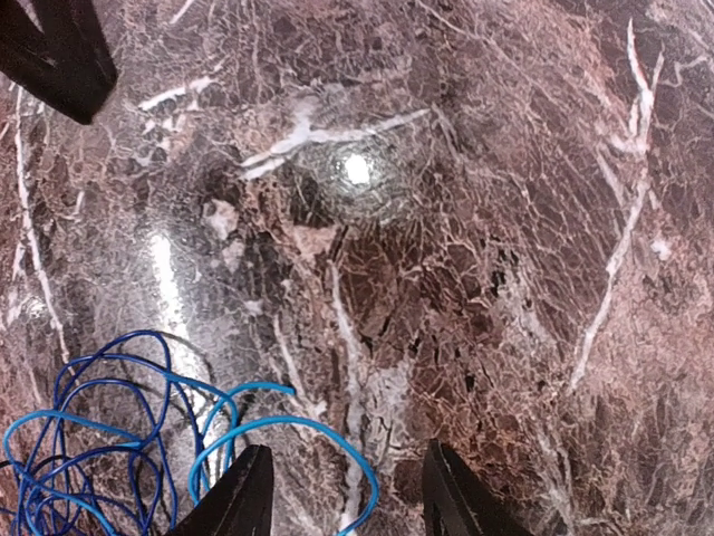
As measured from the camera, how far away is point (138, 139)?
147 millimetres

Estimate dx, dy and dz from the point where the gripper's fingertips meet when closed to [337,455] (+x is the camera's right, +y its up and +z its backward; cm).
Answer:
(-0.3, -0.7, -1.9)

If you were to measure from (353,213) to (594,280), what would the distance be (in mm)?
84

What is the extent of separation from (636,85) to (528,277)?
0.10 metres

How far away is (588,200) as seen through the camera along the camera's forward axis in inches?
4.42

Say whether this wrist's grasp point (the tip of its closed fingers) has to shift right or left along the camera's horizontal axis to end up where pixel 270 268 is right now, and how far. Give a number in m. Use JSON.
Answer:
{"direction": "left", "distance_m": 0.026}

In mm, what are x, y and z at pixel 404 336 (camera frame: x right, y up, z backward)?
(18, -21, -115)

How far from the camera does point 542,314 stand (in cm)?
10.9

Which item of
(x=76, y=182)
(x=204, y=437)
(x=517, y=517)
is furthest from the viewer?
(x=76, y=182)

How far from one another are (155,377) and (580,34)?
0.732ft

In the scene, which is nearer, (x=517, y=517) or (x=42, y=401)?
(x=517, y=517)

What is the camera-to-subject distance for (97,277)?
138mm

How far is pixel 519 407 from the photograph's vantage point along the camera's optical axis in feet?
0.35

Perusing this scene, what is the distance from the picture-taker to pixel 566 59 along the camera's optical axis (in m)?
0.12

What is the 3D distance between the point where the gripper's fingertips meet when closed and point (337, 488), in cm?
2.6

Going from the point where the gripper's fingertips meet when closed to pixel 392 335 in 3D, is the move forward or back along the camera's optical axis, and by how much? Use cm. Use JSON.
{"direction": "forward", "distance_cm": 2.3}

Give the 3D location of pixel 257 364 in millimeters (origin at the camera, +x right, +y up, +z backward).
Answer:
(-29, -31, -121)

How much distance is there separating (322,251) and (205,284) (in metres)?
0.04

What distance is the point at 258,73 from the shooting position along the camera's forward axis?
0.464 feet

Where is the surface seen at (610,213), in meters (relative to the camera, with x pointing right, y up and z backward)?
(0.092, 0.019, -0.110)

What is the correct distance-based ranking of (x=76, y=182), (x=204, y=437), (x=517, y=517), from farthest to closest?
(x=76, y=182), (x=204, y=437), (x=517, y=517)

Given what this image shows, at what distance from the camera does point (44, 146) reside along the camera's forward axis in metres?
0.16

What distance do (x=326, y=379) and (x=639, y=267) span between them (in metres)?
0.11

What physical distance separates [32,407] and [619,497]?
0.25 m

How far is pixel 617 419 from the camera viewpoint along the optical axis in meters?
0.10

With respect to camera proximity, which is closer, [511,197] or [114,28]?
[511,197]
